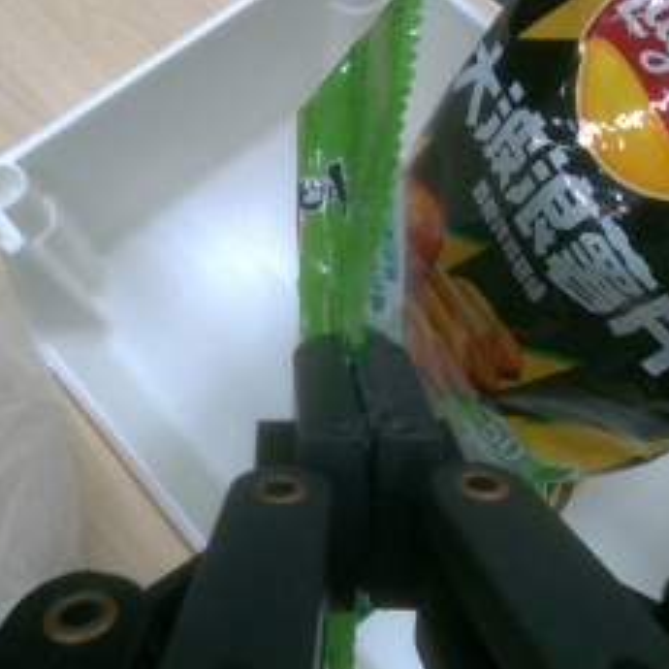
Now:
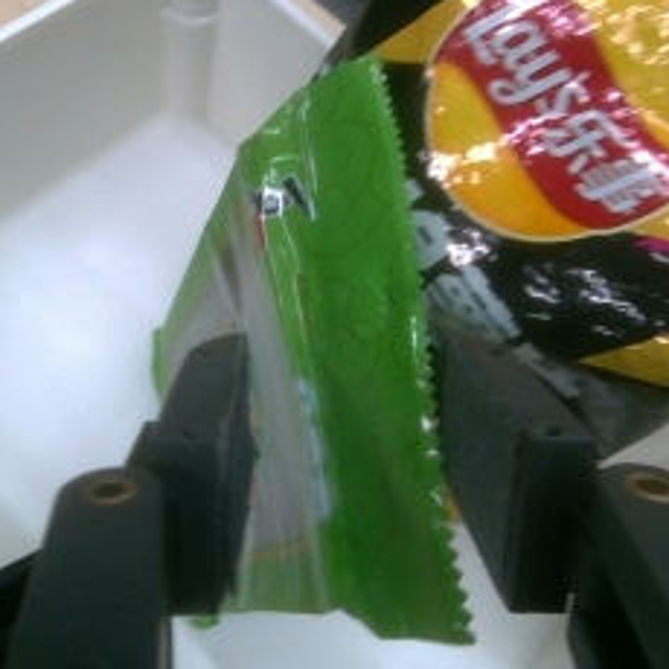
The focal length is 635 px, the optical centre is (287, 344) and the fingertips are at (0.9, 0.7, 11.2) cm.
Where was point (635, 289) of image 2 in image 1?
out of view
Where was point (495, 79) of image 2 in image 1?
[646, 51]
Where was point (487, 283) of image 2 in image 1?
[627, 240]
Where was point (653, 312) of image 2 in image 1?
out of view
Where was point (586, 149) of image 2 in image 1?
out of view
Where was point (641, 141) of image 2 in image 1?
out of view
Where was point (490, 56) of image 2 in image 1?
[641, 29]
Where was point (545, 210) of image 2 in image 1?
out of view
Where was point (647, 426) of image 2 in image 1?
out of view
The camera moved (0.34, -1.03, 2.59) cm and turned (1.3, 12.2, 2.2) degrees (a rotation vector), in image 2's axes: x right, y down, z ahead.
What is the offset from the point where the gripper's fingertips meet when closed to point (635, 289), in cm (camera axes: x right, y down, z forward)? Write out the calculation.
Match in image 1: out of view, so can't triangulate
Depth by eye ≈ 11.9 cm
Right of the camera = (x - centre x) × depth / focal length = (635 - 287) × 11.9 / 635 = 6.5 cm
Down from the camera = (y - centre y) × depth / focal length = (289 - 344) × 11.9 / 635 = -1.0 cm
Offset = (right, down, depth) - fingertips = (6.5, -1.0, 11.9) - (0.9, 0.7, 11.2) = (5.6, -1.7, 0.7) cm
Between the fingers? no
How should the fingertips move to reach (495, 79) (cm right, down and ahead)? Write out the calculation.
Match in image 1: (646, 51)
Lens distortion: small, but the parallax is too slight for a reliable depth
Depth by eye ≈ 13.1 cm
Right of the camera = (x - centre x) × depth / focal length = (495 - 287) × 13.1 / 635 = 4.3 cm
Down from the camera = (y - centre y) × depth / focal length = (79 - 344) × 13.1 / 635 = -5.5 cm
Offset = (right, down, depth) - fingertips = (4.3, -5.5, 13.1) - (0.9, 0.7, 11.2) = (3.4, -6.2, 1.9) cm
Between the fingers? no
